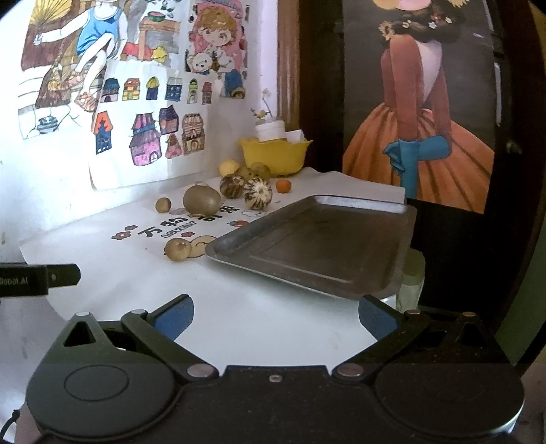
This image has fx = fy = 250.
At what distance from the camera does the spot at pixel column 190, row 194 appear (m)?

I'd say 0.389 m.

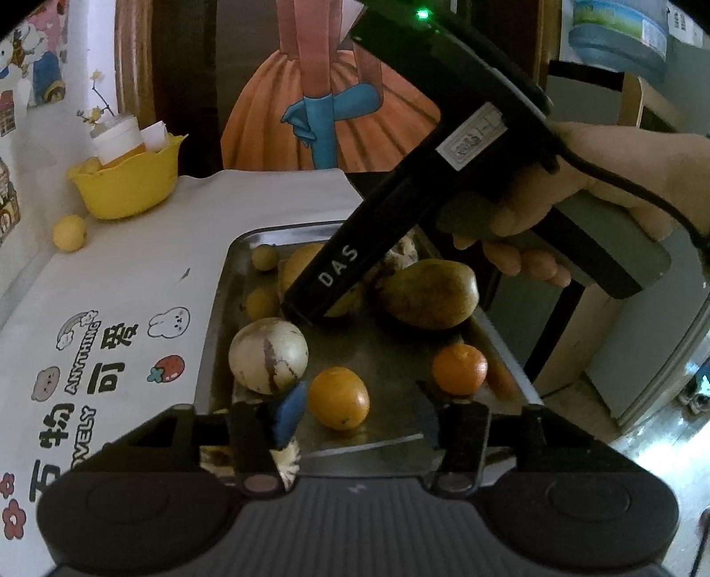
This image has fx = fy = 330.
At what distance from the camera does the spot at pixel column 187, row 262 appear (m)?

I'd say 0.319 m.

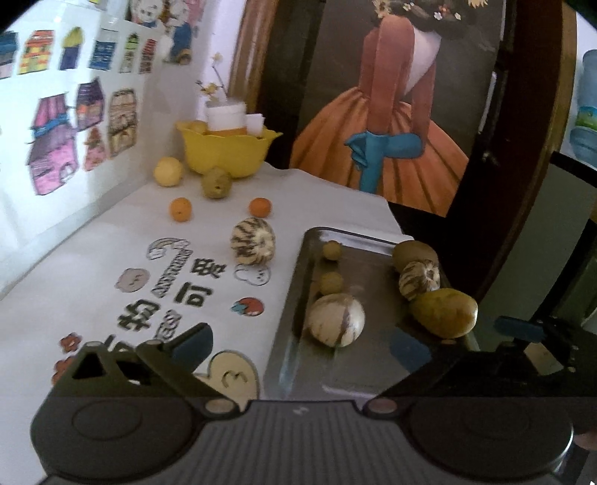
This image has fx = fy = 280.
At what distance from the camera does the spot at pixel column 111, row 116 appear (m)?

I'd say 0.282 m.

